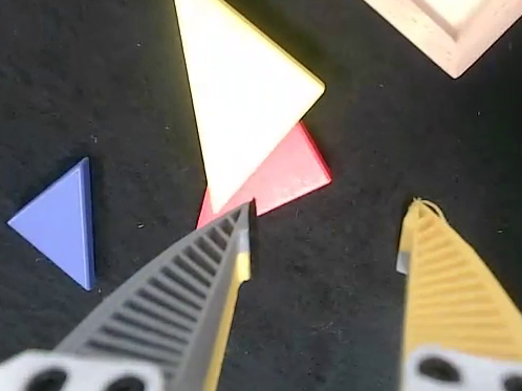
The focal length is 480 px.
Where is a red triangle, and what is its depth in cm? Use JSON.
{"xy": [294, 170], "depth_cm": 19.0}
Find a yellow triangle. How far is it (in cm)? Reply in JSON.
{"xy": [252, 91], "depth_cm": 17.1}
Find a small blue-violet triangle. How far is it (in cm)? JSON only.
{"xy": [56, 222], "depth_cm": 20.4}
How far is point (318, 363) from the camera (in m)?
0.245
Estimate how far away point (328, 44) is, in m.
0.179
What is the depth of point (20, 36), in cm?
18.0
